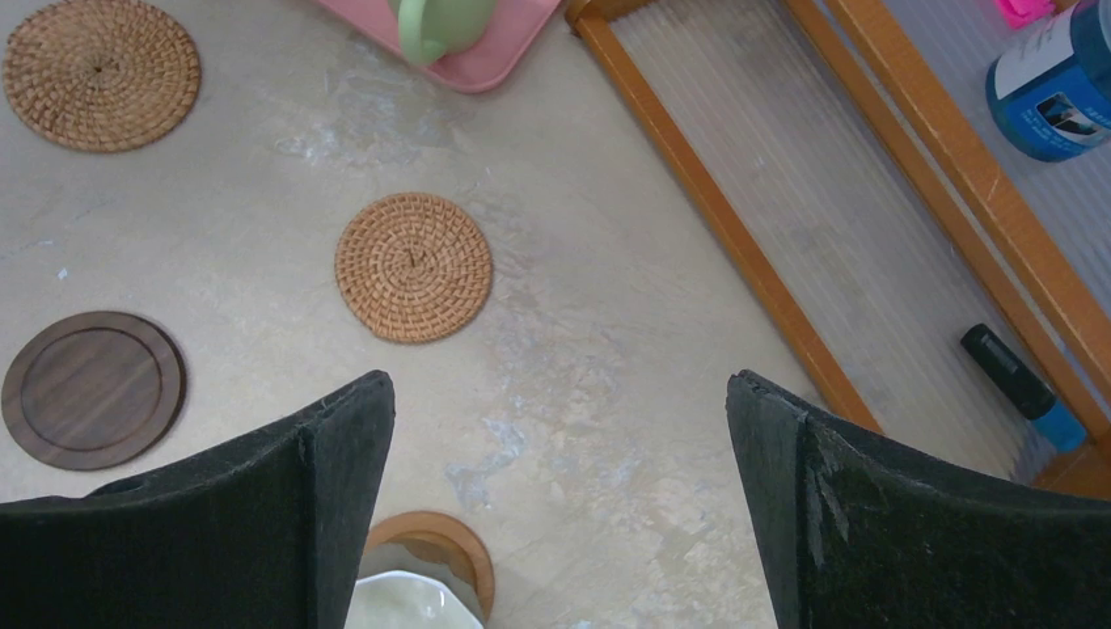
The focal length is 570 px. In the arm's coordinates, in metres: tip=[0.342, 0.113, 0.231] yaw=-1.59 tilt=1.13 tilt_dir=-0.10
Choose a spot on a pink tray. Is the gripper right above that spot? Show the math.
Pink tray: at (472, 71)
Spot straight below the gripper: (504, 426)
Offset right in the image: about -0.030 m
Offset up in the image: about 0.243 m
Image right, in the arm's axes = (cos(yaw), sin(yaw)) = (cos(-1.59), sin(-1.59)) = (-0.019, -1.000)
Image up, in the arm's axes = (-sin(yaw), cos(yaw)) = (1.000, -0.019)
Move = offset right * image right + offset up * image up = -0.030 * (-0.019, -1.000) + 0.243 * (1.000, -0.019) = (0.244, 0.025) m
Target = tip + move = (0.342, 0.113) + (0.244, 0.025) = (0.586, 0.138) m
Length of the move = sqrt(0.244^2 + 0.025^2) = 0.245 m
Lined up (within 0.02 m)? 0.245 >= 0.02, so no
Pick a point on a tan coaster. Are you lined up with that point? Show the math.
Tan coaster: at (414, 265)
Spot straight below the gripper: (504, 426)
Offset right in the image: about -0.061 m
Offset up in the image: about 0.102 m
Image right, in the arm's axes = (cos(yaw), sin(yaw)) = (cos(-1.59), sin(-1.59)) = (-0.019, -1.000)
Image up, in the arm's axes = (-sin(yaw), cos(yaw)) = (1.000, -0.019)
Move = offset right * image right + offset up * image up = -0.061 * (-0.019, -1.000) + 0.102 * (1.000, -0.019) = (0.103, 0.059) m
Target = tip + move = (0.342, 0.113) + (0.103, 0.059) = (0.445, 0.172) m
Length of the move = sqrt(0.103^2 + 0.059^2) = 0.119 m
Lined up (within 0.02 m)? 0.119 >= 0.02, so no
